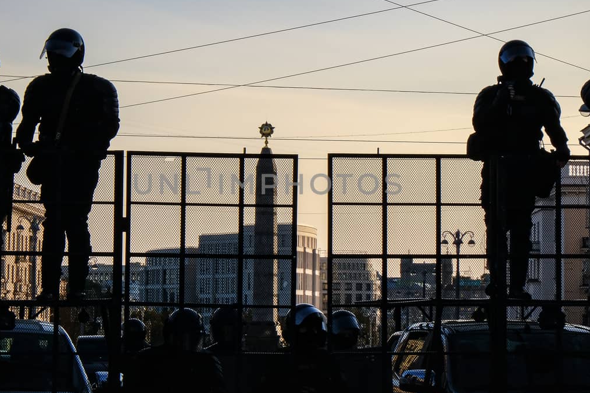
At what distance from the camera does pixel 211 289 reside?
1057 cm

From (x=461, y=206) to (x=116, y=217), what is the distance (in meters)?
2.86

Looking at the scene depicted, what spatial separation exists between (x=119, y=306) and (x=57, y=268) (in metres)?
0.65

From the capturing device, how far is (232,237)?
10.5 m

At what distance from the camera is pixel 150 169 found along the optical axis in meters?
10.3

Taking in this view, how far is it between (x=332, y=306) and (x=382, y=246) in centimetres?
66

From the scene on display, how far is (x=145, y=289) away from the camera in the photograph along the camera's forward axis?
1041 centimetres

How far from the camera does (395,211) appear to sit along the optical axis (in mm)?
10617

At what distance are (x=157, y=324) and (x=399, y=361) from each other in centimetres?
238

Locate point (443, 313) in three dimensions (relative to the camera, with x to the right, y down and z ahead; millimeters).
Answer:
(1241, 979, 10902)

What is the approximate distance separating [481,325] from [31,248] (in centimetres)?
382

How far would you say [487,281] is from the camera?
10.7 m

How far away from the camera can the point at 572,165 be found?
11.2 metres

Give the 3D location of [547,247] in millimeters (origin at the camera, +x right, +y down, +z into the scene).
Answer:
(2214, 443, 11411)

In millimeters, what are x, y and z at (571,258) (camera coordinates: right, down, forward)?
(2274, 507, 10741)

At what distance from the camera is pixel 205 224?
10.5 metres

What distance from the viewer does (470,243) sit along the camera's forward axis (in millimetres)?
10807

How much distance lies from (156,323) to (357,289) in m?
1.71
